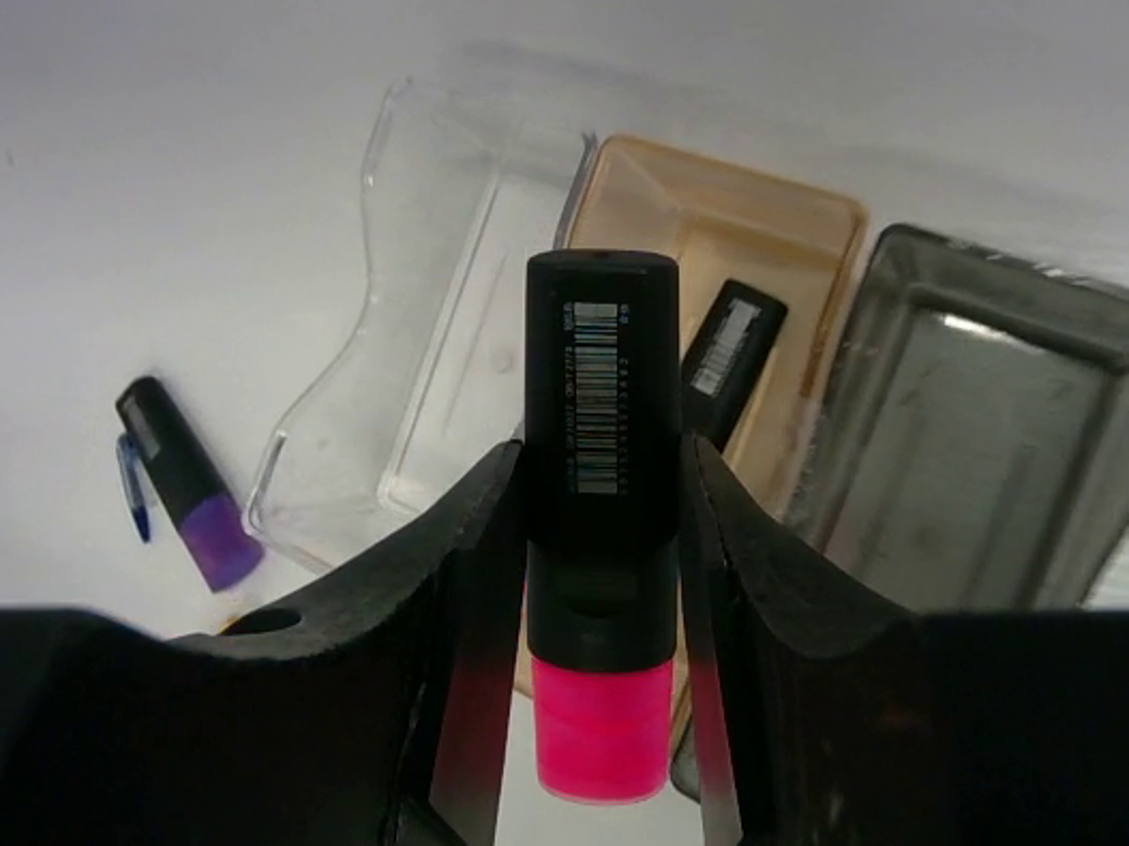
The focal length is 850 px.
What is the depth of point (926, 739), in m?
0.031
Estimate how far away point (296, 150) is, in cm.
37.3
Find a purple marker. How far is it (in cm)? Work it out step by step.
Position in the image: (189, 487)
Endpoints: (159, 497), (213, 466)
Apparent size = sqrt((213 - 159)^2 + (497 - 466)^2) = 62 px
Actual size ≈ 2.5 cm
Depth = focal length * actual size / apparent size = 850 * 2.5 / 62 = 34.3 cm
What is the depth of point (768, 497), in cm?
28.4
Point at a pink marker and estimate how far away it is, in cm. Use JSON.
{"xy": [603, 375], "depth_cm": 13.4}
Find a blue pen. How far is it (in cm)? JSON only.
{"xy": [127, 455], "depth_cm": 38.4}
